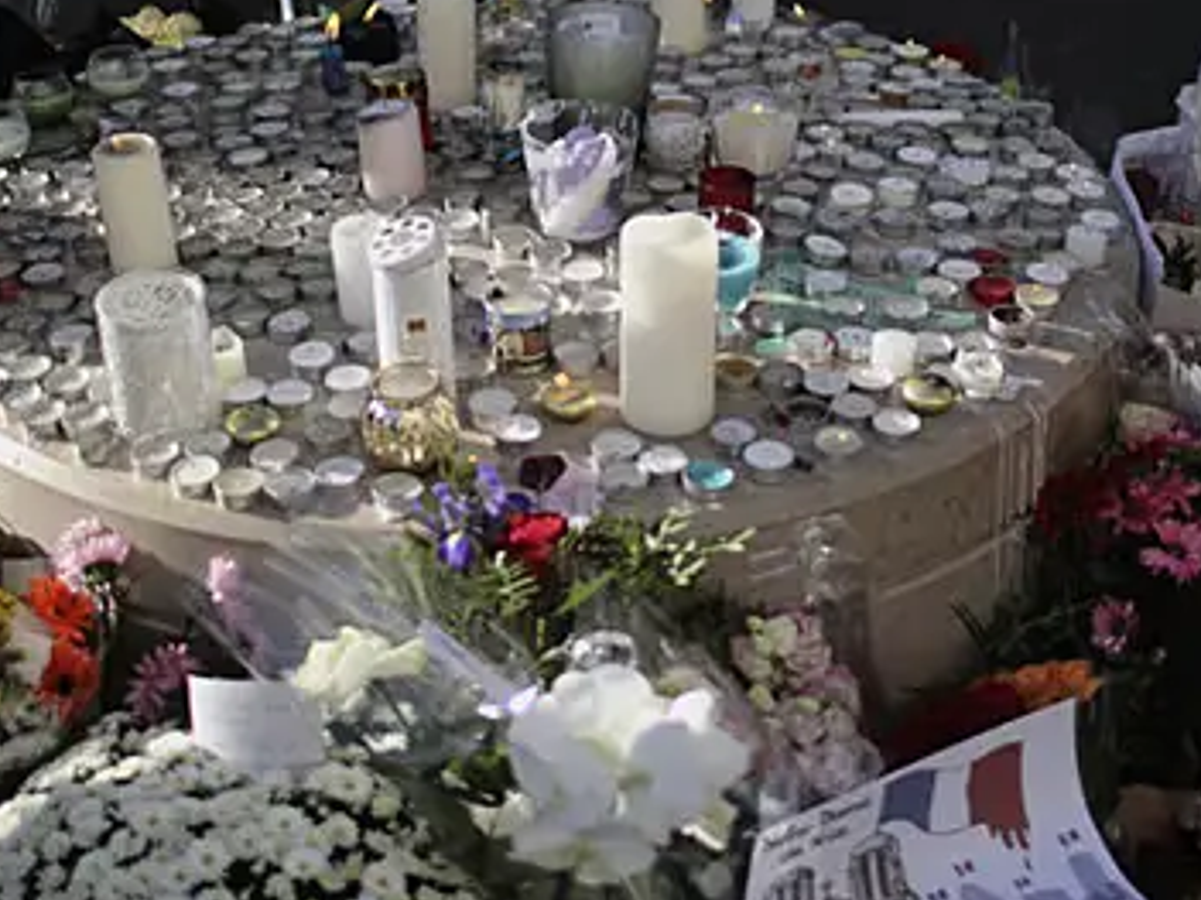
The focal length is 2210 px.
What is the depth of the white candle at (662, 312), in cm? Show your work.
Edge pixels: (667, 212), (667, 437)
Real size ≈ 22.2 cm
Apparent size = 437 - 212 = 225 px
Depth = focal length × real size / apparent size = 2210 × 22.2 / 225 = 218.1 cm
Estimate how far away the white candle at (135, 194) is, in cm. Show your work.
Edge pixels: (123, 131), (147, 271)
Real size ≈ 15.8 cm
Apparent size = √((147 - 123)² + (271 - 131)²) = 142 px
Depth = focal length × real size / apparent size = 2210 × 15.8 / 142 = 245.9 cm
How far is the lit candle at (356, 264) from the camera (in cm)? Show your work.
Edge pixels: (363, 210), (354, 332)
Real size ≈ 13.2 cm
Apparent size = √((363 - 354)² + (332 - 210)²) = 122 px
Depth = focal length × real size / apparent size = 2210 × 13.2 / 122 = 239.1 cm
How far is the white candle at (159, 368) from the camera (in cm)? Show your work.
Edge pixels: (147, 270), (175, 441)
Real size ≈ 17.2 cm
Apparent size = √((175 - 147)² + (441 - 270)²) = 173 px
Depth = focal length × real size / apparent size = 2210 × 17.2 / 173 = 219.7 cm
